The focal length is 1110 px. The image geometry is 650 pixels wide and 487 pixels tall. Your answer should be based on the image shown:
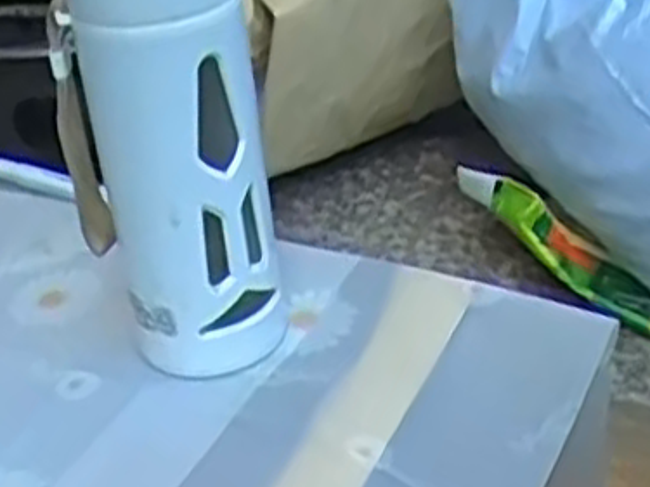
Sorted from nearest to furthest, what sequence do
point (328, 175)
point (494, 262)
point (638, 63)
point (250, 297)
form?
point (250, 297)
point (638, 63)
point (494, 262)
point (328, 175)

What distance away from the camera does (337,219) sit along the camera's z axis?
0.814m

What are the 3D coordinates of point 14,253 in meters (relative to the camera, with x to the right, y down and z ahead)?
(-0.174, 0.006, 0.617)

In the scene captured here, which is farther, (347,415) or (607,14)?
(607,14)

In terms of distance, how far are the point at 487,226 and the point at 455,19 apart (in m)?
0.144

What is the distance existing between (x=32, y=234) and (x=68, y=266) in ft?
0.170

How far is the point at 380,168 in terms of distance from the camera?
2.882ft

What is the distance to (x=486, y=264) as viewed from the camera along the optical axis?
756 mm

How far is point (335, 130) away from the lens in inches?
30.24

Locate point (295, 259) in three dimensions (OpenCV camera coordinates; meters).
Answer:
(-0.015, 0.008, 0.570)

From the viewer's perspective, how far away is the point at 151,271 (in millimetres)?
485

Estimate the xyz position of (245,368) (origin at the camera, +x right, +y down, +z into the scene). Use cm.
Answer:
(-3.6, 5.7, 50.4)

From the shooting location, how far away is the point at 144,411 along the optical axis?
0.492 metres

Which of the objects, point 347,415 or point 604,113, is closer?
point 347,415

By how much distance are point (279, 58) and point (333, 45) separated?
0.036 meters

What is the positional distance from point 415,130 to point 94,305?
1.385ft

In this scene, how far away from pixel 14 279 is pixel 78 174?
0.431 ft

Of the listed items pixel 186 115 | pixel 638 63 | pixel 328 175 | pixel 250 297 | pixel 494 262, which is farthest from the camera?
pixel 328 175

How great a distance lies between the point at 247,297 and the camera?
49.7cm

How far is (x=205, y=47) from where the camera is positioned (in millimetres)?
430

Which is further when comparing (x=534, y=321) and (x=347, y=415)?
(x=534, y=321)

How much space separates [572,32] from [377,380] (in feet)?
0.825

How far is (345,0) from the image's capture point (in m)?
0.684
